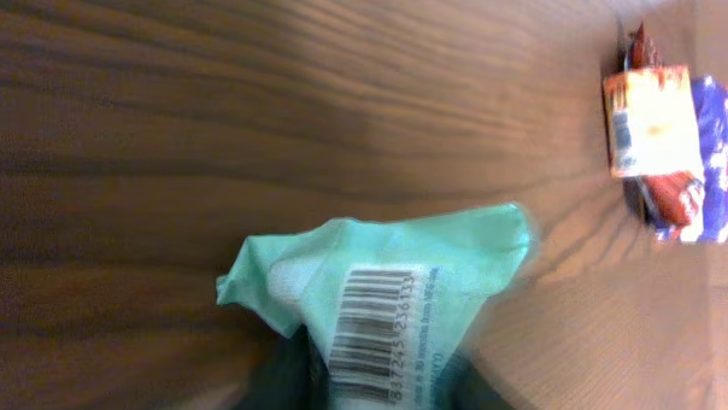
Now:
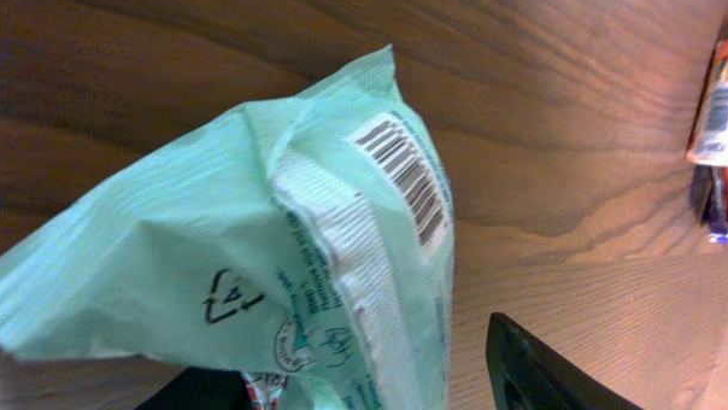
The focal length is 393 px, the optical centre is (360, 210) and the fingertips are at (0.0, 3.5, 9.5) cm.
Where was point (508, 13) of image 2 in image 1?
[430, 104]
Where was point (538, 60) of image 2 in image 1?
[464, 130]
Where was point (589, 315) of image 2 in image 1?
[574, 328]
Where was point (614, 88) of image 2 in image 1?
[532, 135]
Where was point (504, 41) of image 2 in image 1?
[430, 123]
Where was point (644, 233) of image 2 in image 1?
[598, 244]
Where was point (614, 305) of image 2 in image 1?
[594, 314]
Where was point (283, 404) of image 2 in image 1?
out of view
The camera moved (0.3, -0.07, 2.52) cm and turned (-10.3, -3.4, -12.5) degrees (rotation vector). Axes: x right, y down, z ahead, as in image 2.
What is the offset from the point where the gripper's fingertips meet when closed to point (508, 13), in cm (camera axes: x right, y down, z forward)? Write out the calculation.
Same point in image 1: (430, 104)
Lens distortion: small
Without the rotation = (430, 104) rotated by (10.3, 3.4, 12.5) degrees = (491, 44)
Disparity in y = 44 - 13 = 31 px
Pixels from centre = 44 - 210 = -166 px
Depth = (focal length × move down - pixels from centre × move ahead) / disparity = (393 × (-0.07) - (-166) × 2.52) / 31 = (-27.51 - (-418.32)) / 31 = 390.81 / 31 = 12.6 cm
Right of the camera = (x - centre x) × depth / focal length = (508 - 360) × 12.6 / 393 = 4.7 cm
Down from the camera = (y - centre y) × depth / focal length = (13 - 210) × 12.6 / 393 = -6.3 cm
Offset = (right, down, depth) - fingertips = (4.7, -6.3, 12.6) - (0.0, 3.5, 9.5) = (4.7, -9.8, 3.1) cm
Is that point where the fingertips would close? no
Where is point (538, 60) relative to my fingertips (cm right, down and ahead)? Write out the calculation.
Same point in image 1: (464, 130)
Lens distortion: small
Without the rotation = (464, 130) rotated by (10.3, 3.4, 12.5) degrees = (519, 80)
Disparity in y = 80 - 60 = 20 px
Pixels from centre = 80 - 210 = -130 px
Depth = (focal length × move down - pixels from centre × move ahead) / disparity = (393 × (-0.07) - (-130) × 2.52) / 20 = (-27.51 - (-327.6)) / 20 = 300.09 / 20 = 15.0 cm
Right of the camera = (x - centre x) × depth / focal length = (538 - 360) × 15.0 / 393 = 6.8 cm
Down from the camera = (y - centre y) × depth / focal length = (60 - 210) × 15.0 / 393 = -5.7 cm
Offset = (right, down, depth) - fingertips = (6.8, -5.7, 15.0) - (0.0, 3.5, 9.5) = (6.8, -9.2, 5.5) cm
Is that point where the fingertips would close? no
